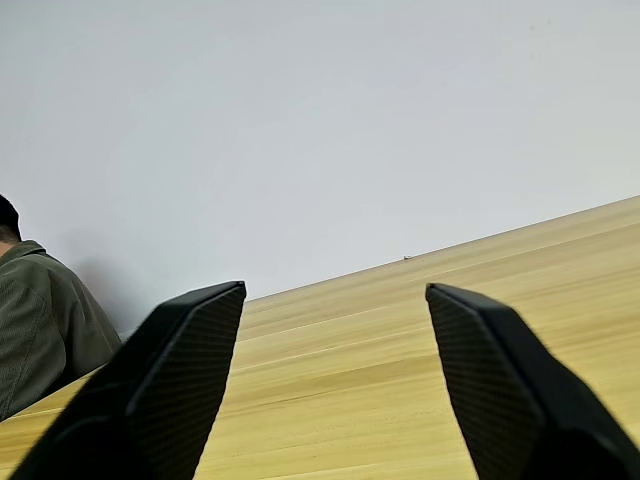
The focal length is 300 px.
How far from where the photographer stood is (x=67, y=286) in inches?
28.71

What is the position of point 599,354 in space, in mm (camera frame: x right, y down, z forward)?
(217, 75, 237)

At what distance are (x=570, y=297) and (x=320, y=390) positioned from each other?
0.294 meters

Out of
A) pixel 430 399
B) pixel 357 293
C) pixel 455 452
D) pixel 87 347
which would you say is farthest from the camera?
pixel 87 347

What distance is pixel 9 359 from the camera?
23.19 inches

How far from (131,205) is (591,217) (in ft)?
3.747

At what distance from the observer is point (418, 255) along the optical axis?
2.430 ft

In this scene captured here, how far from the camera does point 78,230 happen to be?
925mm

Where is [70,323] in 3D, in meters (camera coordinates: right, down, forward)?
(-0.599, 0.150, 0.714)

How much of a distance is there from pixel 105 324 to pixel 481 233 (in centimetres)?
99.1

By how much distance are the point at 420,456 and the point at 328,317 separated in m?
0.307

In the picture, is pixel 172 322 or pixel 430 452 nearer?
pixel 172 322

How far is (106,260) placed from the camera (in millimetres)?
935

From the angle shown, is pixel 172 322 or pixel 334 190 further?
pixel 334 190

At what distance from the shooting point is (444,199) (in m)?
0.747

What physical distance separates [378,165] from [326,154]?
13.4 cm

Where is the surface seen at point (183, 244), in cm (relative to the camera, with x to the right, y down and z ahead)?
(-41.0, -4.5, 88.2)

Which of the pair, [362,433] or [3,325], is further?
[3,325]

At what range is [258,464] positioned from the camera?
22.5 cm

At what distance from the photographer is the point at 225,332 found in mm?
86

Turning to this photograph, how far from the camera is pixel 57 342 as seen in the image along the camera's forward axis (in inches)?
26.51

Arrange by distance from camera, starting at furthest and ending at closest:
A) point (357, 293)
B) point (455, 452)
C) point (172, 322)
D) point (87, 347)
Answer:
point (87, 347)
point (357, 293)
point (455, 452)
point (172, 322)

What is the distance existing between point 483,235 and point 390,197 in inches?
9.71
